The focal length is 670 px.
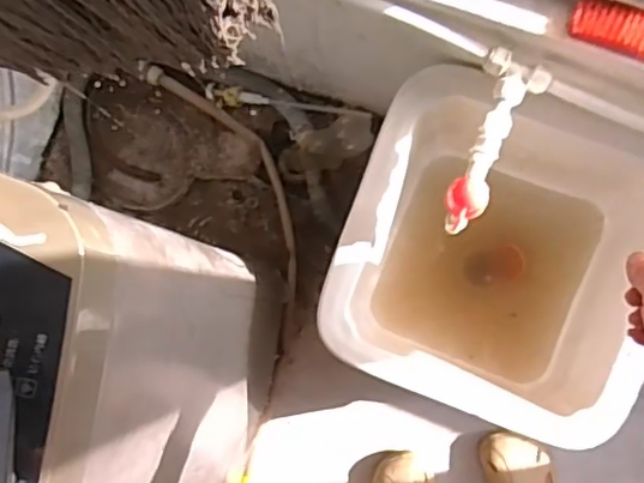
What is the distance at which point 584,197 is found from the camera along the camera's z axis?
948mm

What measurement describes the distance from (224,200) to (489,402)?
65.4cm

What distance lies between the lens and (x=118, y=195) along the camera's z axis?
4.162 feet

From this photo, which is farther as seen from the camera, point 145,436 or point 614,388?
point 614,388

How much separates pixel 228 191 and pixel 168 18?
2.211 ft

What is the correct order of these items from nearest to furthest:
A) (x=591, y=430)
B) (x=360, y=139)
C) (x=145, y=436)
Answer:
(x=145, y=436) → (x=591, y=430) → (x=360, y=139)

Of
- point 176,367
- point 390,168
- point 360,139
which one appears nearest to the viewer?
point 176,367

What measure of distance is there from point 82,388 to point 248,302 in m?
0.44

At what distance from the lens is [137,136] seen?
1.27m

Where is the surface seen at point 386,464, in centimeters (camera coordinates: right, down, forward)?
(11.5, 39.7, 116.3)

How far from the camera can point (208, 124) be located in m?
1.27

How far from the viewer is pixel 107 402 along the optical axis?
0.45 meters

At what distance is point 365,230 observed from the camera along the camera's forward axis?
0.83 metres

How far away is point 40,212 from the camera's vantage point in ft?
1.29

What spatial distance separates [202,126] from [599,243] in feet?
2.32

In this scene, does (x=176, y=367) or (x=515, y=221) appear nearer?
(x=176, y=367)

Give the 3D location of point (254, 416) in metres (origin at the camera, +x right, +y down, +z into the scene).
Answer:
(-0.112, 0.290, 1.082)

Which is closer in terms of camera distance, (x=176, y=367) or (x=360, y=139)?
(x=176, y=367)

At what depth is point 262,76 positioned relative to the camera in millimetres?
1222

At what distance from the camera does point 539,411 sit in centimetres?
77.0

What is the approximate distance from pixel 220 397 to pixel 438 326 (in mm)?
385

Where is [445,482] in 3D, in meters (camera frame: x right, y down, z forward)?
(0.217, 0.424, 1.149)

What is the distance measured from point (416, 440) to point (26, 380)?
89.0cm
